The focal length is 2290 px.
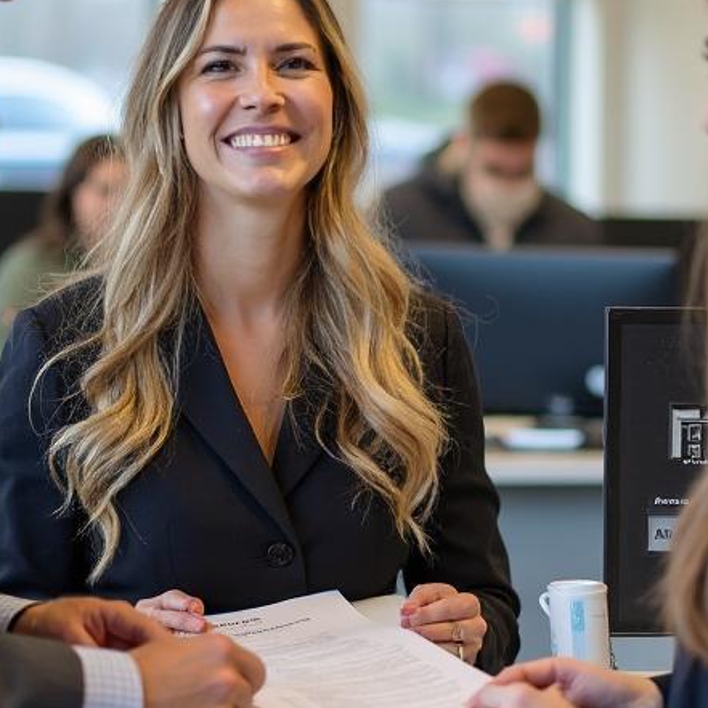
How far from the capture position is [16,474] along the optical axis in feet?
7.32

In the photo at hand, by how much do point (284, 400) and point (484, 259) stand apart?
229 centimetres

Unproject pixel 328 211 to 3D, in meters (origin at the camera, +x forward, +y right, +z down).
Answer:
(2.43, -0.03, -0.15)

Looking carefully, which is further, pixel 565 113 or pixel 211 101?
pixel 565 113

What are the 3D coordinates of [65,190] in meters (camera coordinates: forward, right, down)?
(5.33, -0.67, -0.38)

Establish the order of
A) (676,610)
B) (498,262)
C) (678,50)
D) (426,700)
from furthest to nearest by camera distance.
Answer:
1. (678,50)
2. (498,262)
3. (426,700)
4. (676,610)

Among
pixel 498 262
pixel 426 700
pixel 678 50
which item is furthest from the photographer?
pixel 678 50

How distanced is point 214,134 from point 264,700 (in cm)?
70

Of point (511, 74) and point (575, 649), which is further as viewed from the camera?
point (511, 74)

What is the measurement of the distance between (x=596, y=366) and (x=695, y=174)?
137 inches

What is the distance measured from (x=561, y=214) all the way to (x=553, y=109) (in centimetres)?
272

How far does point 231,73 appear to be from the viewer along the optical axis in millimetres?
2391

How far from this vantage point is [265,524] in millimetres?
2225

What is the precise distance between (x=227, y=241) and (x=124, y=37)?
6300 millimetres

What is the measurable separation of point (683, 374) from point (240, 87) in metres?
0.56

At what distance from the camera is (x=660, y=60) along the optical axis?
27.7ft

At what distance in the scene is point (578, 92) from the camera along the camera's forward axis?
29.2 ft

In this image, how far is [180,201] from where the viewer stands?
2.38 metres

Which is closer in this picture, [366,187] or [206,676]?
[206,676]

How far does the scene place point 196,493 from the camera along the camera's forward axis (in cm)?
222

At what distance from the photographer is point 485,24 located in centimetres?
889

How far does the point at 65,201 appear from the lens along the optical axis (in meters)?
5.33

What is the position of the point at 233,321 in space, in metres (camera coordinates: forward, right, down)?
(2.37, -0.12, -0.03)
